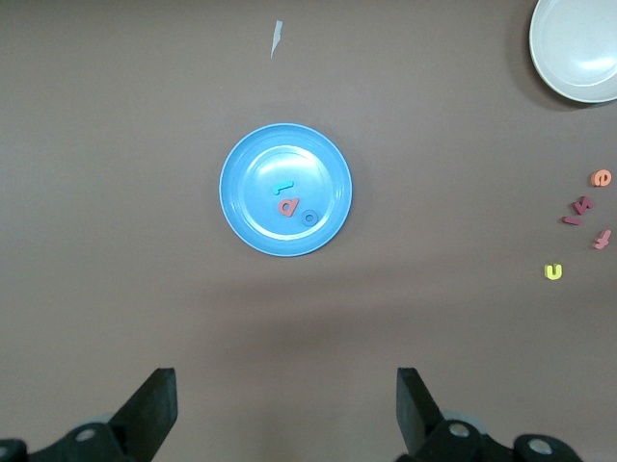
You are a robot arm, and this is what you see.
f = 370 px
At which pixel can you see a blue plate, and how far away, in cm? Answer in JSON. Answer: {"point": [250, 208], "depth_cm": 58}
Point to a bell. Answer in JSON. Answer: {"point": null}
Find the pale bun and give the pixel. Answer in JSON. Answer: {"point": null}
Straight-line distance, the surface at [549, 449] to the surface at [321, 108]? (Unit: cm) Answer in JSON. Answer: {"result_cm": 53}
